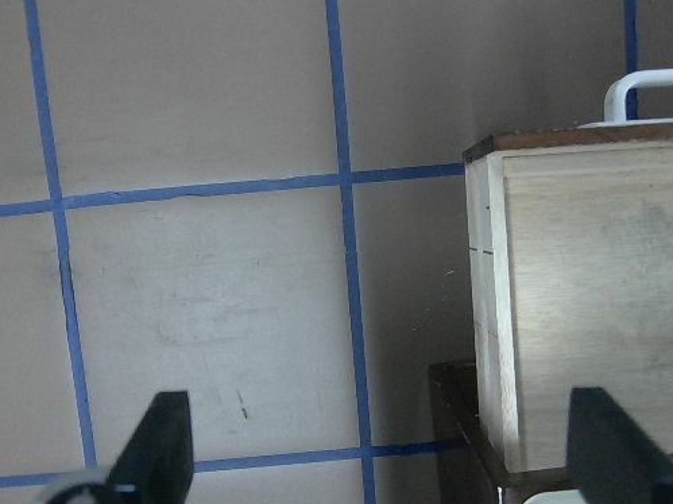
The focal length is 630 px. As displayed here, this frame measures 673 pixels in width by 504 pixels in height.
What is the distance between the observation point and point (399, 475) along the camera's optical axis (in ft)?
1.758

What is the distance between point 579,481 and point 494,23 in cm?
44.9

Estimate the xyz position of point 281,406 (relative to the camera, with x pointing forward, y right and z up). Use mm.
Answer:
(530, -47, -131)

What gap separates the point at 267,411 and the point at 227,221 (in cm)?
16.4

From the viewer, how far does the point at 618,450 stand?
0.119m

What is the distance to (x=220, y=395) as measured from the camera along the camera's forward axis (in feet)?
1.732

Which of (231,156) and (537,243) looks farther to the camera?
(231,156)

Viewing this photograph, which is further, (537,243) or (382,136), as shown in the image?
(382,136)

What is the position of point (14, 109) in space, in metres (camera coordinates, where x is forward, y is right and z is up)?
(0.507, -0.264, 0.117)

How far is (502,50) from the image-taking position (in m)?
0.513

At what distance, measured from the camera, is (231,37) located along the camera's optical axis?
50.7 cm

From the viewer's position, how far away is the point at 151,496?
4.32 inches

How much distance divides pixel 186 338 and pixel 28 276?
0.141m

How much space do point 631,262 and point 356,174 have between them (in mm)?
220

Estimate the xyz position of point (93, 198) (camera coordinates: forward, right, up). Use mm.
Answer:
(514, -201, 44)

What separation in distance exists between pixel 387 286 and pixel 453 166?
0.114m

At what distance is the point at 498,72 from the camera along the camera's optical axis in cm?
51.5

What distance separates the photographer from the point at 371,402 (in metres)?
0.531

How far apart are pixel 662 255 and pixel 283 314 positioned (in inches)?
11.22

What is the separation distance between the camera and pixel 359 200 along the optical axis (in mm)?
520
